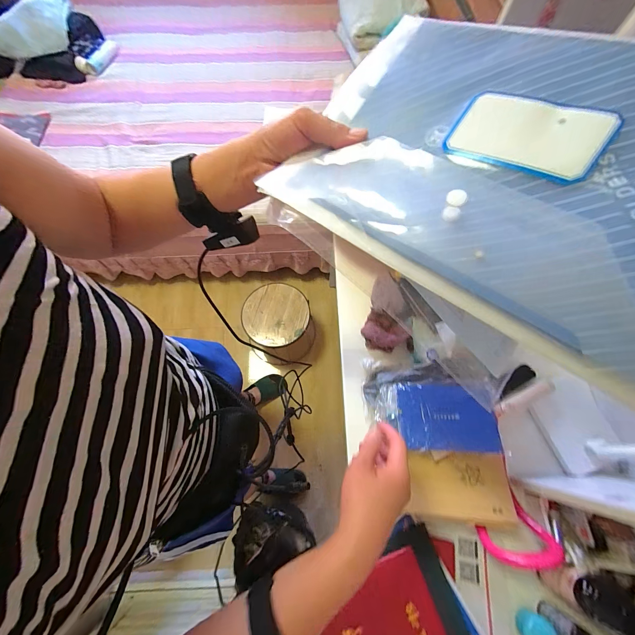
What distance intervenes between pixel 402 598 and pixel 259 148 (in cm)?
65.3

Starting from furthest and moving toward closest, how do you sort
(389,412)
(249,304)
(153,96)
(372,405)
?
(153,96)
(249,304)
(372,405)
(389,412)

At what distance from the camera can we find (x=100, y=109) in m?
1.32

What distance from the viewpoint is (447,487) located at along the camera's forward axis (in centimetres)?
47.6

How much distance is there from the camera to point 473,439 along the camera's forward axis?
478 millimetres

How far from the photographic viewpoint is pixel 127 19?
1599 millimetres

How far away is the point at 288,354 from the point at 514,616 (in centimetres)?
106.7

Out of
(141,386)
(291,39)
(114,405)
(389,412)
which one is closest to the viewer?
(114,405)

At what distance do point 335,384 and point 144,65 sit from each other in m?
1.88

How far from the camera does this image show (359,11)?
136.8 cm

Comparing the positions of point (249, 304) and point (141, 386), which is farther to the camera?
point (249, 304)

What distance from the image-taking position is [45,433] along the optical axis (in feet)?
0.55

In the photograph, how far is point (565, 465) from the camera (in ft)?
1.74

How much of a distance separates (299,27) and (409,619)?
2299mm

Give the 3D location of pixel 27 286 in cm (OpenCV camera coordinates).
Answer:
(-17.8, -1.9, 17.1)

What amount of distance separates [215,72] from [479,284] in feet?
5.85

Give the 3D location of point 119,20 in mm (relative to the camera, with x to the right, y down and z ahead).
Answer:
(-1131, -1698, 1587)

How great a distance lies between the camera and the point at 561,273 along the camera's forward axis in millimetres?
165

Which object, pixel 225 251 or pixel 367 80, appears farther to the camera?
pixel 225 251

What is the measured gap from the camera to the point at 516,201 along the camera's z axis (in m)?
0.19

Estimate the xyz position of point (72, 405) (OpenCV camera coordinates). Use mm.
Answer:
(-165, 59, 187)

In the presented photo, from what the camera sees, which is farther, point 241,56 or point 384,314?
point 241,56

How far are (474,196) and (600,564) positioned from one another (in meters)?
0.61
